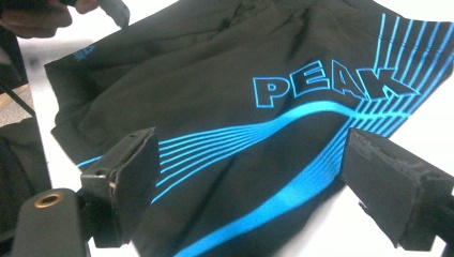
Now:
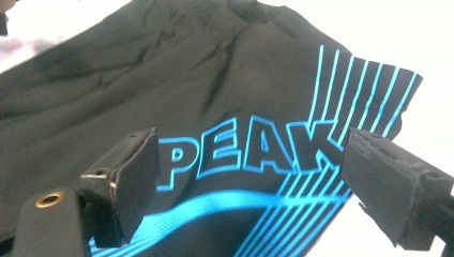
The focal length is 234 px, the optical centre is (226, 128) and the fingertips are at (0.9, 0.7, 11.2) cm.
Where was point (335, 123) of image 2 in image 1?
[396, 69]
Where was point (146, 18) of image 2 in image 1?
out of view
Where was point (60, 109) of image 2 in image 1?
[166, 58]
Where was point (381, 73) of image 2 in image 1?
[438, 30]
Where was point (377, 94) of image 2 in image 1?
[433, 46]
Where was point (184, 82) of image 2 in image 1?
[268, 40]
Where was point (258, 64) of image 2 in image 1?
[330, 27]
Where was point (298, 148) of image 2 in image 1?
[367, 84]
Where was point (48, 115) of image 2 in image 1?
[156, 61]
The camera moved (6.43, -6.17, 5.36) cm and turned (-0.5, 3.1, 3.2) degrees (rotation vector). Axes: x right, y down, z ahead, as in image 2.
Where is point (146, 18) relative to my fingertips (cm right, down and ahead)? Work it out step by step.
Same point in image 1: out of view, so can't triangulate
Depth by eye ≈ 29.5 cm
Right of the camera ≈ -10.3 cm
Down from the camera ≈ -13.9 cm
From the fingertips = (right, down, depth) − fingertips = (-10.3, -13.9, 29.5) − (0.9, 0.7, 11.2) = (-11.2, -14.6, 18.3) cm
Would the fingertips close on that exact spot? no
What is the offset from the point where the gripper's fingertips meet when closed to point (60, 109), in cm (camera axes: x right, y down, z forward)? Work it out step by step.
Same point in image 1: (166, 58)
Lens distortion: small
With the camera's turn undone = (166, 58) rotated by (0.5, -3.1, -3.2) degrees = (148, 59)
Shift in x = 148 − 60 = 88 px
Pixels from centre = 148 − 226 = -78 px
Depth = (focal length × move right − pixels from centre × move ahead) ÷ shift = (234 × 6.43 − (-78) × 5.36) ÷ 88 = (1504.62 − (-418.08)) ÷ 88 = 1922.7 ÷ 88 = 21.8 cm
Right of the camera ≈ -15.7 cm
Down from the camera ≈ -1.7 cm
From the fingertips = (right, down, depth) − fingertips = (-15.7, -1.7, 21.8) − (0.9, 0.7, 11.2) = (-16.6, -2.4, 10.6) cm
Would the fingertips close on that exact spot? no
